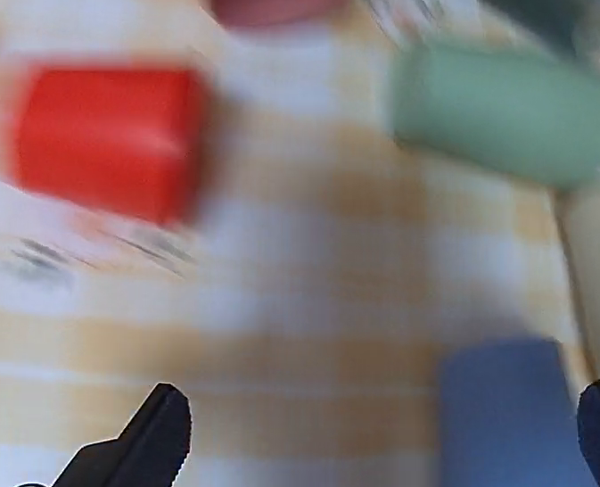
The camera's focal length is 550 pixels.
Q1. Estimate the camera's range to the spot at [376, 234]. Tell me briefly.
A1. Estimated at 248 millimetres.

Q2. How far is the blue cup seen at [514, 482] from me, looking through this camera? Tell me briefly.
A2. Looks like 171 millimetres.

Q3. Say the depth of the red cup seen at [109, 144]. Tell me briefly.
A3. Approximately 165 millimetres.

